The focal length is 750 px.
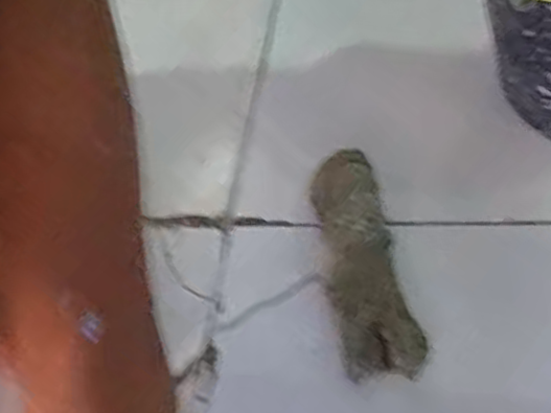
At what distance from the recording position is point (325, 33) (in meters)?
0.68

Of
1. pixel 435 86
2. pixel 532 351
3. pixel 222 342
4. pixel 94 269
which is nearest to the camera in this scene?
pixel 94 269

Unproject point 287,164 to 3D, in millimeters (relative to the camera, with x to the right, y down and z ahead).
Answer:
(10, -32, 581)

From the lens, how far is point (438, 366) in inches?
18.22

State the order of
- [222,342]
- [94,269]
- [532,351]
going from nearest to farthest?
[94,269] → [532,351] → [222,342]

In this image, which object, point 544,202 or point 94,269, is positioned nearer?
point 94,269

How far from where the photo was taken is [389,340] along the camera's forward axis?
17.92 inches

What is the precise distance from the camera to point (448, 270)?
1.626ft

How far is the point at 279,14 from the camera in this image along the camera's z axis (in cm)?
70.4

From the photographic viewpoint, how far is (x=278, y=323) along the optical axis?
1.660ft

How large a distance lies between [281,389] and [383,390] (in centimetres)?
6.3

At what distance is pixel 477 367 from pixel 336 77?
28.8 cm

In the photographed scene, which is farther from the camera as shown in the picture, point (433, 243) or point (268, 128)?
point (268, 128)

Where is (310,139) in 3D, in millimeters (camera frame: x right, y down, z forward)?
(28, -53, 598)

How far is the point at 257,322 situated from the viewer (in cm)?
50.8

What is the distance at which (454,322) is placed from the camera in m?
0.48

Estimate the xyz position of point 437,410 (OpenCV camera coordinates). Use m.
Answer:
(0.098, 0.123, 0.450)

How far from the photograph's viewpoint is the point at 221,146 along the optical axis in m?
0.61

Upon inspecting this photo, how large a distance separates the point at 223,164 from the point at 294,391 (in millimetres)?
197

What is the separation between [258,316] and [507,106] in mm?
245

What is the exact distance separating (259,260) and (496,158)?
0.19 m

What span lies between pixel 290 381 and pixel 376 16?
1.159 ft

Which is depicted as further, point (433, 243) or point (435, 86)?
point (435, 86)
